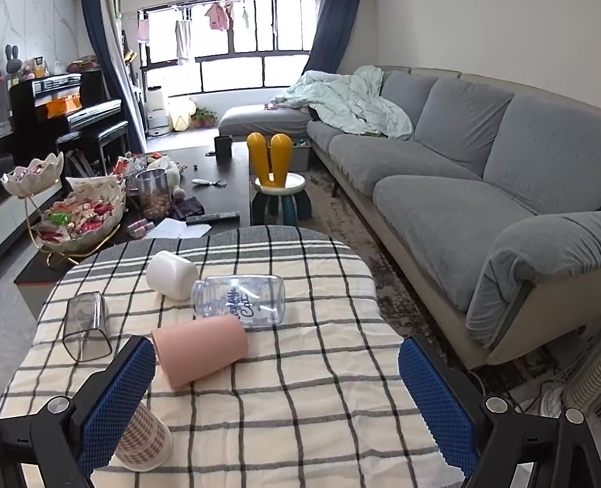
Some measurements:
how far between the spot at pixel (x=165, y=127) and the spot at pixel (x=99, y=190)
Measure in m. 4.160
Tell me the distance from the camera to the spot at pixel (x=384, y=13). Measure in m. 2.636
Depth to the spot at pixel (x=99, y=190), please. Measure in m. 0.826
Which of these two is further from the camera: the spot at pixel (x=429, y=407), the spot at pixel (x=480, y=249)? spot at pixel (x=480, y=249)
Determine whether the spot at pixel (x=516, y=189) is located at a distance greater than 2.6 m from the camera. Yes or no? no
nearer the camera? the spot at pixel (x=165, y=127) or the spot at pixel (x=140, y=318) spot at pixel (x=140, y=318)
